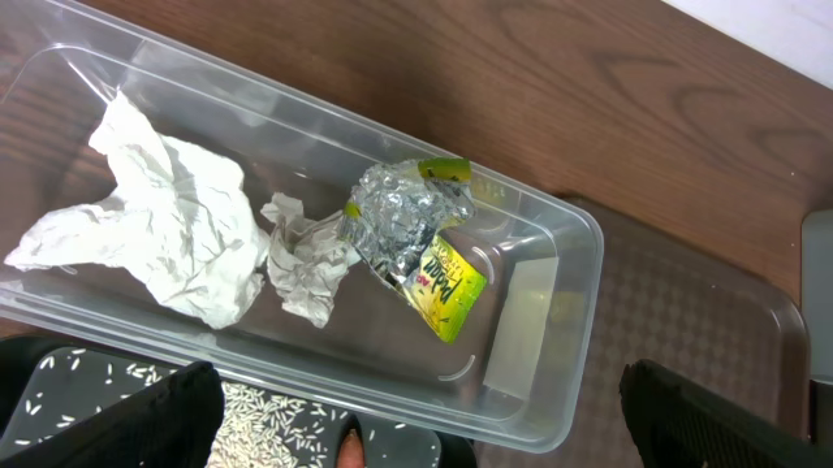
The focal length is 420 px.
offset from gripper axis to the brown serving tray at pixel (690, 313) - right by 24 cm; down by 15 cm
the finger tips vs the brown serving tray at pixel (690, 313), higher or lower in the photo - lower
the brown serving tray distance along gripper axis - 23 cm
